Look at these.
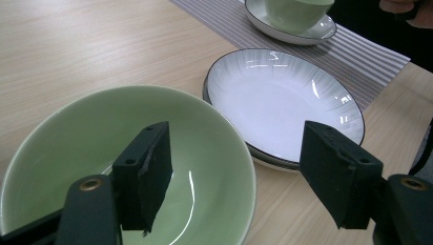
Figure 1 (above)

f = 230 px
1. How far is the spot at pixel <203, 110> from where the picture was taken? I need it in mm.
About 157 mm.
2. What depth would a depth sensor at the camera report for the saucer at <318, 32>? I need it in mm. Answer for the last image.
I'd estimate 425 mm.
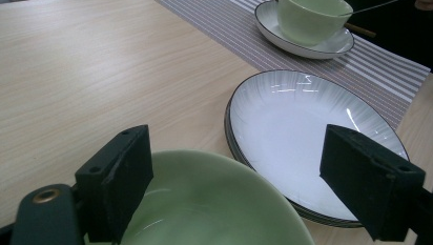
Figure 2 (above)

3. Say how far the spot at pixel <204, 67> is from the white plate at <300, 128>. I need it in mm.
Somewhere around 152 mm.
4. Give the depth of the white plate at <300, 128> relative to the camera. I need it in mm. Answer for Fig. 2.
Looks like 256 mm.
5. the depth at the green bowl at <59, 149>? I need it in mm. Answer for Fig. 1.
Somewhere near 127 mm.
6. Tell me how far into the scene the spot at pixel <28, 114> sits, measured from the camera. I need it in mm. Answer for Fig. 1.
I'd estimate 224 mm.
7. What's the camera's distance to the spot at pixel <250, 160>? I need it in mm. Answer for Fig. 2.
The spot at pixel <250, 160> sits about 212 mm away.
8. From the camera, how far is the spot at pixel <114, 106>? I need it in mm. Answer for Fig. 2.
About 246 mm.
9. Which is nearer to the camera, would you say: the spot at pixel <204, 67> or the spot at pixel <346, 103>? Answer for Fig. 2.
Going with the spot at pixel <346, 103>.
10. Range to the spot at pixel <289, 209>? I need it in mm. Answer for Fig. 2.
Close to 117 mm.
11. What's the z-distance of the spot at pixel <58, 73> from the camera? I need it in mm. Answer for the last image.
Somewhere near 263 mm.
